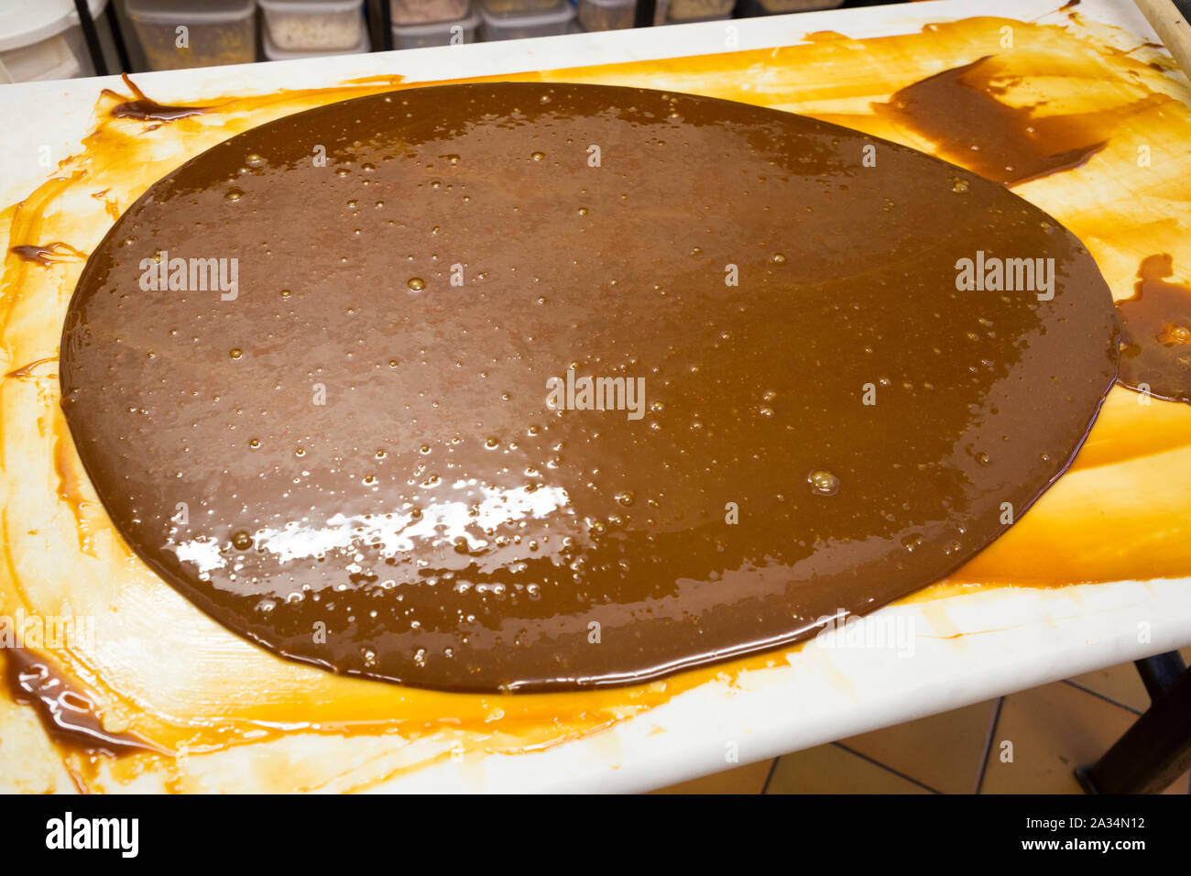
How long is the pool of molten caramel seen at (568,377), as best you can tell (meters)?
0.920

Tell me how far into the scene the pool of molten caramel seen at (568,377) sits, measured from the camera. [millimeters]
1094

